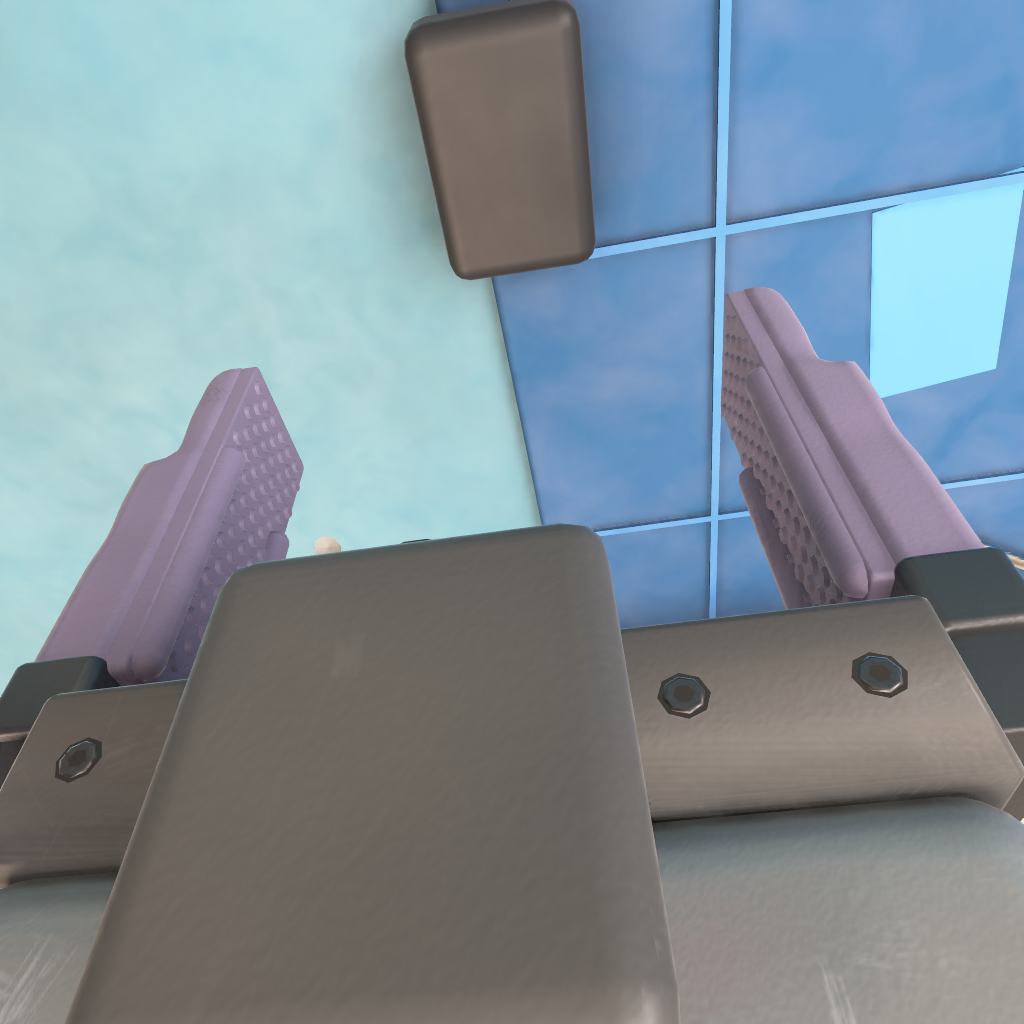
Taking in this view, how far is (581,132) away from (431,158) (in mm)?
55

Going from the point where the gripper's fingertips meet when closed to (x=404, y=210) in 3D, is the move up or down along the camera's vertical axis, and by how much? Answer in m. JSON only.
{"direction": "up", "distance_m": 0.102}

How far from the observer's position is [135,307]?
0.338 metres

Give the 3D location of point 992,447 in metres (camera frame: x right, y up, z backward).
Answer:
(0.261, 0.035, -0.395)

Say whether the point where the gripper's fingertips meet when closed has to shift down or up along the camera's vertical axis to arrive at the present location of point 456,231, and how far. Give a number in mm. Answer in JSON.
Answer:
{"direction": "up", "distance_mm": 81}

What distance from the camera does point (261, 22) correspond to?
0.865ft

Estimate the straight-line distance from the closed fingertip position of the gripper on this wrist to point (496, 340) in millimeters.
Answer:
205

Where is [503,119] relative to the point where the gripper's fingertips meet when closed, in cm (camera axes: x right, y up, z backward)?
(0.0, 11.0, -9.8)

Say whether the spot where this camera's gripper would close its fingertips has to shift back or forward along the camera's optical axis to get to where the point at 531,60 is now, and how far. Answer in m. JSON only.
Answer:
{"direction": "forward", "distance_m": 0.086}

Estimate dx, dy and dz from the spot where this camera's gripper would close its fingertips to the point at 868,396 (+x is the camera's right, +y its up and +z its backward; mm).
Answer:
(58, -9, 45)

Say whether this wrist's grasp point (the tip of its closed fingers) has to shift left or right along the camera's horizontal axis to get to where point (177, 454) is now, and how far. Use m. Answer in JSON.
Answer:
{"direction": "left", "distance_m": 0.056}

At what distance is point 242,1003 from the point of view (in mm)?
36

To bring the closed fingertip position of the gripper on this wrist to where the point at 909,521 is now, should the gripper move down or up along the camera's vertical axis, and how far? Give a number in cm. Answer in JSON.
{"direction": "down", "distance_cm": 2.8}

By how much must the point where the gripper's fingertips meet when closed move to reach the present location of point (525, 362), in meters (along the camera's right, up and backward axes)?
(0.010, 0.046, -0.197)

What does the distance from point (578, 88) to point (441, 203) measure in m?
0.063

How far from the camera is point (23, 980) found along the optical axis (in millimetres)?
58

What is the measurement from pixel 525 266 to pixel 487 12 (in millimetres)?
85

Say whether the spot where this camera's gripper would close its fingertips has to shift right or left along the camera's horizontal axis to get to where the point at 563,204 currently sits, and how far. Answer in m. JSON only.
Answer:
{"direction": "right", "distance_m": 0.023}

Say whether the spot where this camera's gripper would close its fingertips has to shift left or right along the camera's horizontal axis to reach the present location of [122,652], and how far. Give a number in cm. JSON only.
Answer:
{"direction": "left", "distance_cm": 4.9}

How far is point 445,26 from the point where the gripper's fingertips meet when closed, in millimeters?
157
